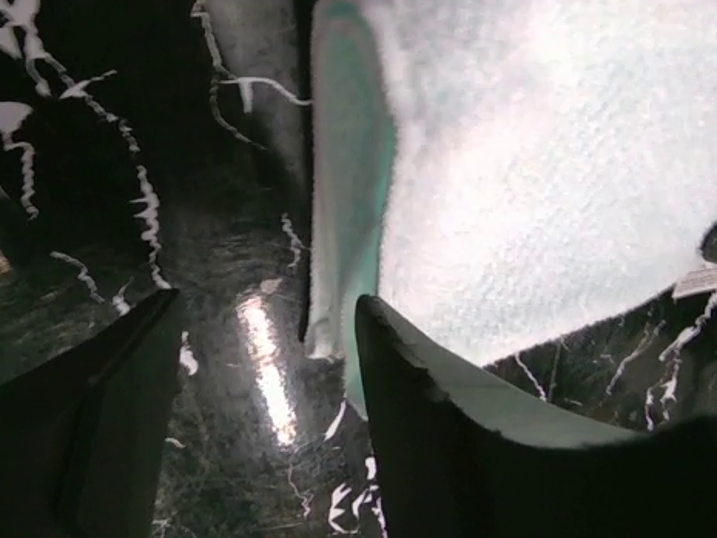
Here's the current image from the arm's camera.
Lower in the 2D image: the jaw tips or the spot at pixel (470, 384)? the spot at pixel (470, 384)
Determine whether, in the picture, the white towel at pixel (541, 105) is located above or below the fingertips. above
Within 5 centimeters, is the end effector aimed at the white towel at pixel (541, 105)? nope
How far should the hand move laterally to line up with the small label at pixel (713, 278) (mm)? 190 millimeters right
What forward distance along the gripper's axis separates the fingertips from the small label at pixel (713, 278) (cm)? 7.0 centimeters
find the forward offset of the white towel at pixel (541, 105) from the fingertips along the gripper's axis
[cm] 3.5 centimeters
